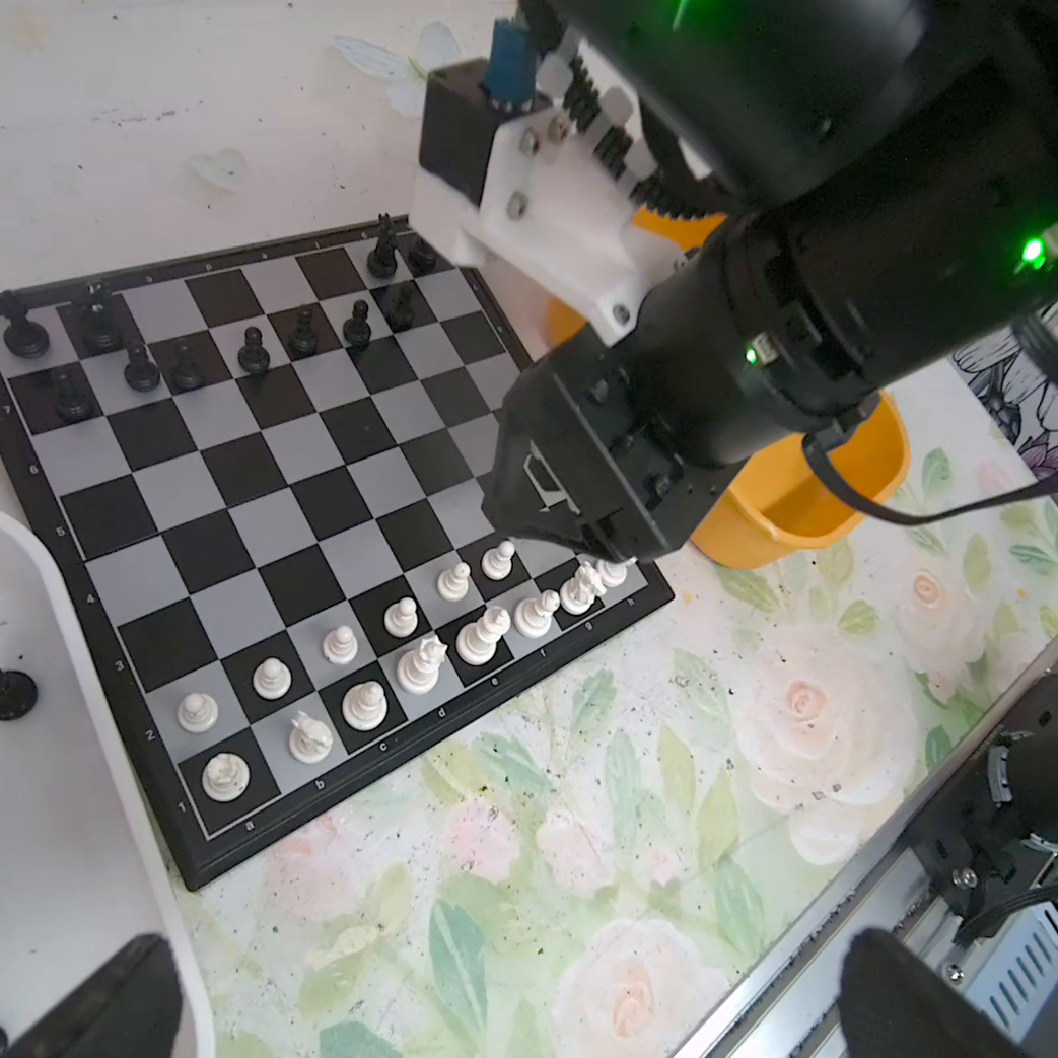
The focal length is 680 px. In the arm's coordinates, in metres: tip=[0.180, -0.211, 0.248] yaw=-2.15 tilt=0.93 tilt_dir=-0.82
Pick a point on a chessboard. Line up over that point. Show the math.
Chessboard: pixel (244, 509)
Spot straight below the gripper: (341, 944)
Error right in the image ≈ -0.067 m
Error up in the image ≈ 0.182 m
Image right, in the arm's axes = (cos(yaw), sin(yaw)) = (cos(-2.15), sin(-2.15)) = (-0.547, -0.837)
Image up, in the arm's axes = (-sin(yaw), cos(yaw)) = (0.837, -0.547)
Move = error right · image right + error up · image up = -0.067 · (-0.547, -0.837) + 0.182 · (0.837, -0.547) = (0.189, -0.043) m
Goal = tip + move = (0.180, -0.211) + (0.189, -0.043) = (0.369, -0.254) m
Length of the move = √(0.189² + (-0.043)²) = 0.194 m
Lined up before moving (within 0.02 m)? 0.194 ≥ 0.02, so no
